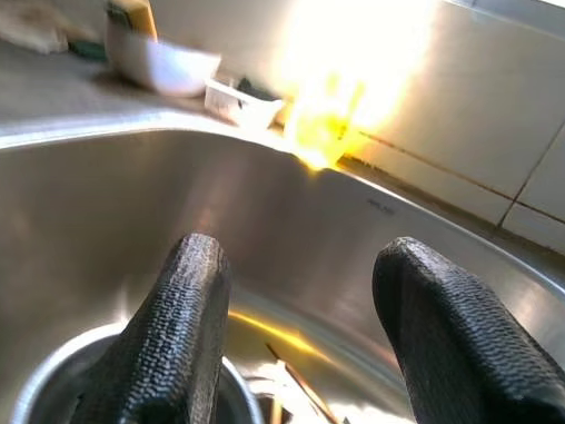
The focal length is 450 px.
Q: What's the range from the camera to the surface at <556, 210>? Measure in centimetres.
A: 47.3
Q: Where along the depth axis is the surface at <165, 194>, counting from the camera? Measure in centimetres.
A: 43.3
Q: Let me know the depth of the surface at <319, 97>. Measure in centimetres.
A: 45.8
